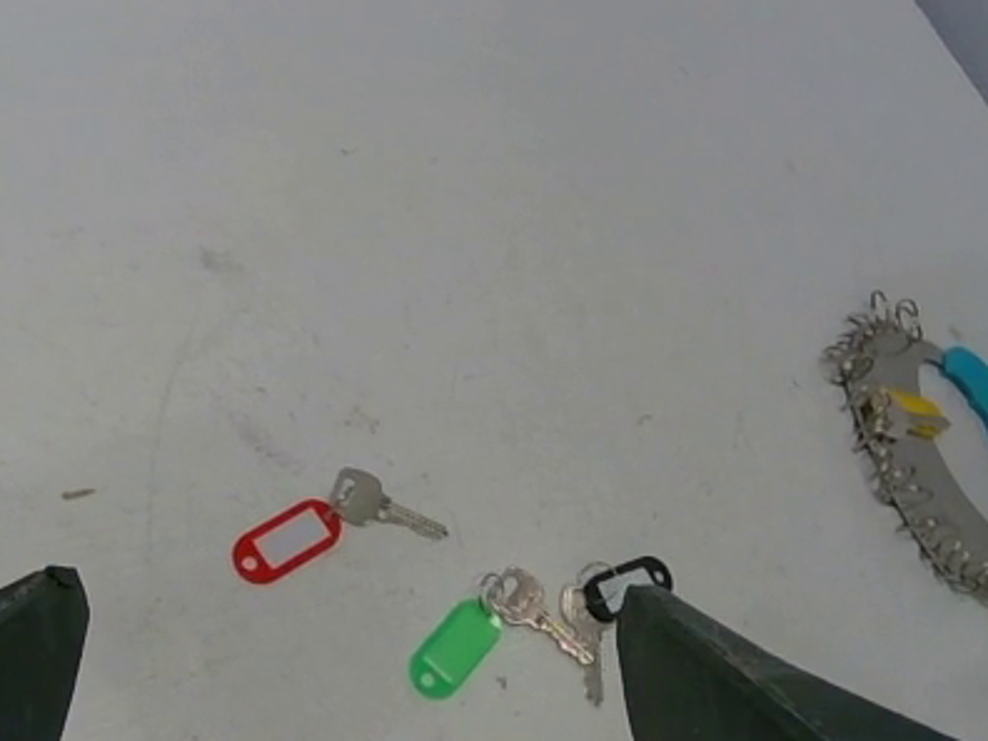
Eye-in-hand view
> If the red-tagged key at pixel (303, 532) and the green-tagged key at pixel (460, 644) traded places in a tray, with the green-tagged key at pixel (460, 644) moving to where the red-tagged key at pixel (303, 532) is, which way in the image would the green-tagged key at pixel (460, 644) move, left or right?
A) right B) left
B
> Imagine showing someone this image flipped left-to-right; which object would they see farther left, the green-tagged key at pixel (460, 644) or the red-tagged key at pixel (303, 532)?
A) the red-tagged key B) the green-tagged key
B
